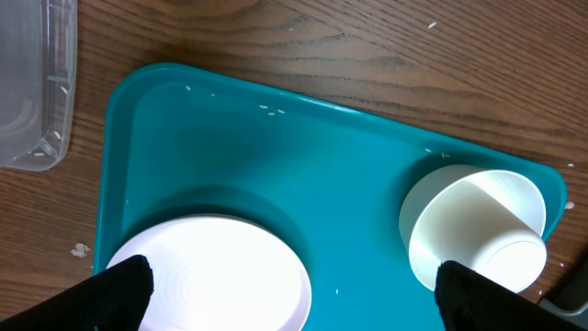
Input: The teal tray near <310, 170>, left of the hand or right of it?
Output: right
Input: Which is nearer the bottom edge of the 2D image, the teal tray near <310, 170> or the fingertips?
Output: the fingertips
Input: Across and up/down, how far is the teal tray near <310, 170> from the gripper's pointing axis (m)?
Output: 0.014 to the right and 0.045 down
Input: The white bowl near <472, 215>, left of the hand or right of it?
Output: right
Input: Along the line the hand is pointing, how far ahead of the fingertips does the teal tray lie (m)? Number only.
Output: 0.160
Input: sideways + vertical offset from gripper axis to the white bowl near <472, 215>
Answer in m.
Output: 0.132 to the right and 0.057 down
